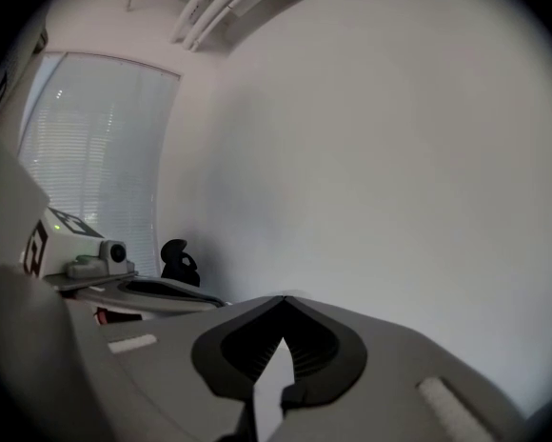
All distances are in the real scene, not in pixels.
the spot at pixel (389, 302) → the spot at pixel (186, 175) length:
1.33 m
estimated depth of the spot at pixel (377, 238):
0.31 m
which nearer the spot at pixel (261, 253) or the spot at pixel (231, 217):
the spot at pixel (261, 253)
farther from viewpoint the spot at pixel (389, 302) vs the spot at pixel (185, 121):
the spot at pixel (185, 121)
direct distance the spot at pixel (231, 217)–the spot at pixel (377, 238):
0.63 m
